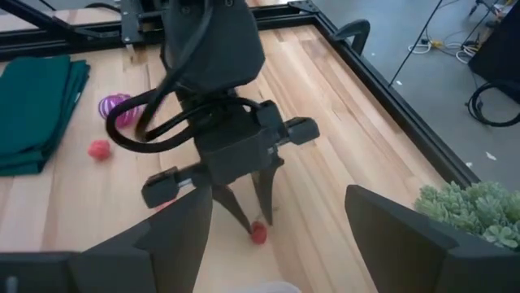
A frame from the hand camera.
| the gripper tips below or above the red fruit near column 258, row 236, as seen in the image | above |
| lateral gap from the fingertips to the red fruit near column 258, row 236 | left by 1 centimeter |
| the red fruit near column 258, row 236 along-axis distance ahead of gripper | 15 centimeters |
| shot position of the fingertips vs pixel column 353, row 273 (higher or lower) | higher |
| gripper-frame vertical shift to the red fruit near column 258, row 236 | down by 14 centimeters |
